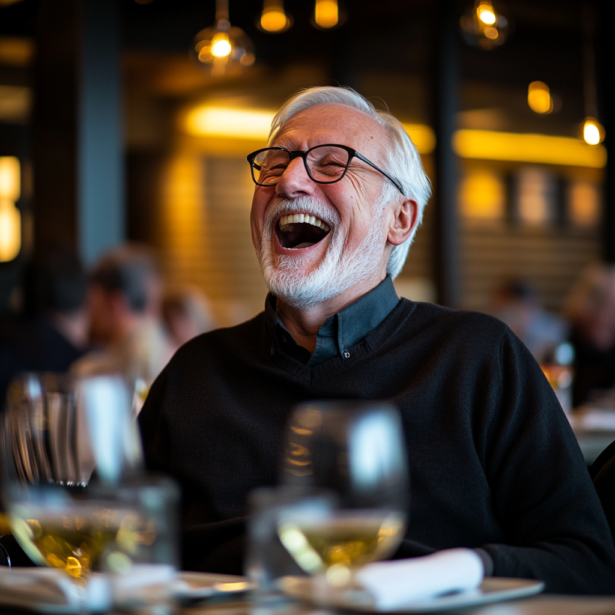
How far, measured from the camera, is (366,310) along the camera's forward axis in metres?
1.59

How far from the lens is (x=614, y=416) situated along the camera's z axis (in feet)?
10.1

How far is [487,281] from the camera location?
22.0ft

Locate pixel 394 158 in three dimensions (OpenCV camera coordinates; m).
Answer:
(0.17, -0.29, 1.71)

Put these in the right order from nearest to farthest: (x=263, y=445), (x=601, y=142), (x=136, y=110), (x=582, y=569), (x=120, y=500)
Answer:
(x=120, y=500), (x=582, y=569), (x=263, y=445), (x=601, y=142), (x=136, y=110)

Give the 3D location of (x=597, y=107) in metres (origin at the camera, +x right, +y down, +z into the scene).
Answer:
(1.98, -1.36, 5.95)

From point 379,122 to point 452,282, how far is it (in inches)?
175

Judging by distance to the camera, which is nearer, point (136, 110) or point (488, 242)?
point (488, 242)

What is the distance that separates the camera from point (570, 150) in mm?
6527

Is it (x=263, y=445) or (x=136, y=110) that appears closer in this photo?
(x=263, y=445)

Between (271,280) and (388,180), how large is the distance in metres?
0.31

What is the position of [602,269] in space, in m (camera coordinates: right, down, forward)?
(1.89, -0.24, 5.57)

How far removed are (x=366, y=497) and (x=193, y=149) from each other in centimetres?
803

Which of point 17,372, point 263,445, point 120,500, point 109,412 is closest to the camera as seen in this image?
point 120,500

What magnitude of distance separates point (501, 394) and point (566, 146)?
5.56 metres

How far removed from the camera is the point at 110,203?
5.23 metres

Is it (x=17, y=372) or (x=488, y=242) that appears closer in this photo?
(x=17, y=372)

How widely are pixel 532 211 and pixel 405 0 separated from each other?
79.1 inches

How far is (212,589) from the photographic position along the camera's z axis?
876mm

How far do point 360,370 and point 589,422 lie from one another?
5.56ft

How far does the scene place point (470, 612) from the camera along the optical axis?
0.80 meters

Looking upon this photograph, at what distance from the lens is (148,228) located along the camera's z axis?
342 inches

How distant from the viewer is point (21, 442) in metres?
0.87
